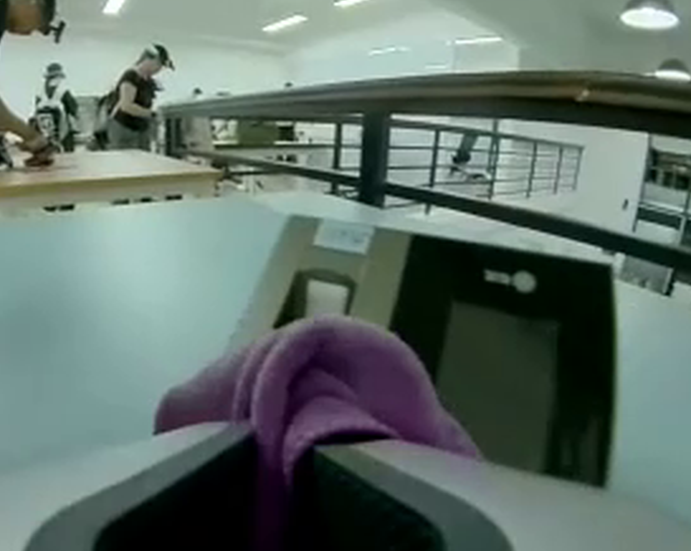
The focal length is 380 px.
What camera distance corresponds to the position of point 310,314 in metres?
0.168

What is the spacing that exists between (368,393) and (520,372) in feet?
0.225

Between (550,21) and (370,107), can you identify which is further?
(550,21)

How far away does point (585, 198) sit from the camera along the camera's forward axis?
5963 millimetres

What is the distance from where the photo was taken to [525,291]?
157mm

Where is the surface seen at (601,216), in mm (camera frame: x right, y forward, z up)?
(4268, 5906, 894)

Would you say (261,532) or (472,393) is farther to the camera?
(472,393)

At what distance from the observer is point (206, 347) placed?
0.275 metres

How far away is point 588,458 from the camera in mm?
124

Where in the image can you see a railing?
(679, 117)

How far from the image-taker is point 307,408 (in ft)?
0.343

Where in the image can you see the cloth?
(315,375)

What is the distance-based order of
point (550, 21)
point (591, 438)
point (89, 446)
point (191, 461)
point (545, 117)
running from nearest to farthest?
point (191, 461) < point (591, 438) < point (89, 446) < point (545, 117) < point (550, 21)

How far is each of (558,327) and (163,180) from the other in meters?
1.194

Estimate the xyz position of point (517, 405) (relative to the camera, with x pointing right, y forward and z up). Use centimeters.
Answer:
(6.5, 13.9, -4.9)

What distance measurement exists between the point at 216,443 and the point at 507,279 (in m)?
0.129

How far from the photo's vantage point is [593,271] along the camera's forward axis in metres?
0.154

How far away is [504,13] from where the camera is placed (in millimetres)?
3448

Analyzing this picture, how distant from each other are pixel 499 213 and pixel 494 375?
0.626 meters
